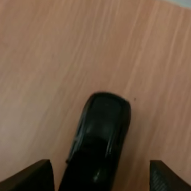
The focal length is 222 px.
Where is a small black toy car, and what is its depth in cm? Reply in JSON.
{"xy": [95, 153], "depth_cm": 11.8}
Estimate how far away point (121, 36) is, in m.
0.155
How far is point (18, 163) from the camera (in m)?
0.133
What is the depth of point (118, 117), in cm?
12.2
